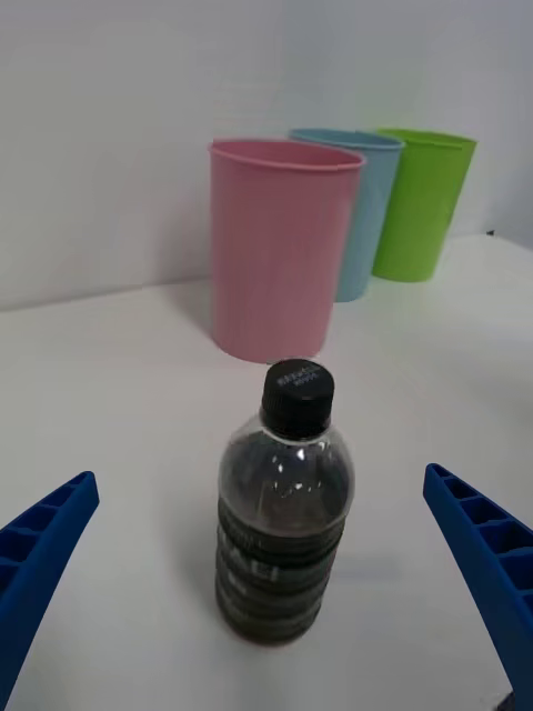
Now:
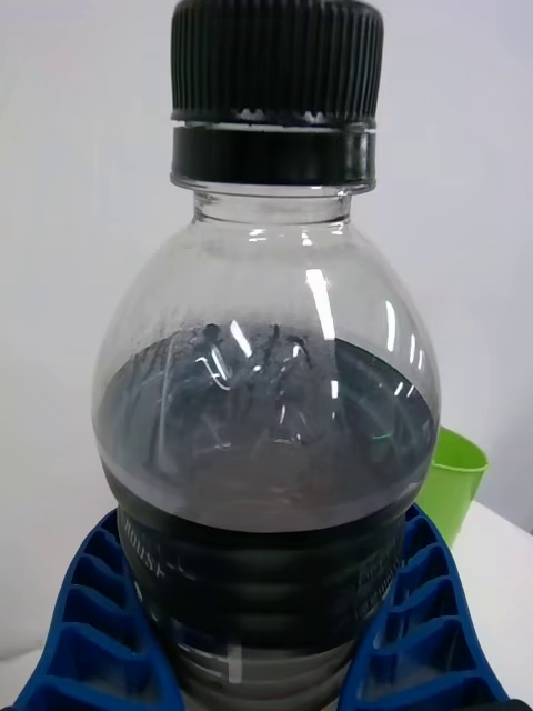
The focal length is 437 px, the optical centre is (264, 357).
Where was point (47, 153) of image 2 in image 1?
out of view
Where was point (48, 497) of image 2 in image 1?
[125, 165]
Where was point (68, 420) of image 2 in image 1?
[128, 98]
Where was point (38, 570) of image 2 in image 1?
[128, 225]
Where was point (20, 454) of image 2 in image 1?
[100, 125]
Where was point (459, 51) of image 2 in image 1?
out of view
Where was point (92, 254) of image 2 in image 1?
out of view
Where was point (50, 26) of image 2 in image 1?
out of view
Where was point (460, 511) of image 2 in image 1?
[451, 189]
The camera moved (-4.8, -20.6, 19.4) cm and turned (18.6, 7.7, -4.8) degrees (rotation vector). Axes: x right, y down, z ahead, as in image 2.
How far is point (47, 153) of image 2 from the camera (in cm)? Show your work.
Same point in image 1: out of view, so can't triangulate
Depth ≈ 31.5 cm
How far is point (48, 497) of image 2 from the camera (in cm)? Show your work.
Same point in image 1: (125, 165)
Lens distortion: small
Without the rotation = (125, 165) rotated by (-18.6, -7.7, 4.8) degrees = (83, 300)
Shift in y = 300 - 497 = -197 px
Pixels from centre = 300 - 357 = -57 px
Depth = (focal length · move down - pixels from centre · move ahead) / shift = (437 · (-20.6) - (-57) · 19.4) / (-197) = (-9002.2 - (-1105.8)) / (-197) = -7896.4 / (-197) = 40.1 cm
